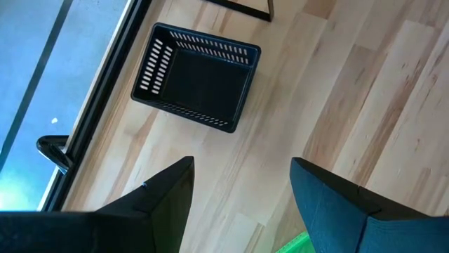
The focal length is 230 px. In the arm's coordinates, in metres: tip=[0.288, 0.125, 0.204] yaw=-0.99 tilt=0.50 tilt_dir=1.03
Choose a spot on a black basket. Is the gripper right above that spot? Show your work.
Black basket: at (197, 71)
Where the gripper would land: (270, 156)
Offset right in the picture ≈ -0.108 m
Offset up in the picture ≈ 0.132 m
Picture right, in the arm's axes = (cos(yaw), sin(yaw)) = (cos(-0.99), sin(-0.99)) = (0.549, -0.836)
Picture up, in the arm's axes = (-sin(yaw), cos(yaw)) = (0.836, 0.549)
Move = offset right × picture right + offset up × picture up = -0.108 × (0.549, -0.836) + 0.132 × (0.836, 0.549) = (0.051, 0.163) m
Goal = tip + move = (0.288, 0.125) + (0.051, 0.163) = (0.339, 0.288) m
Length of the move = √(0.051² + 0.163²) = 0.171 m
Lined up (within 0.02 m)? 0.171 ≥ 0.02, so no
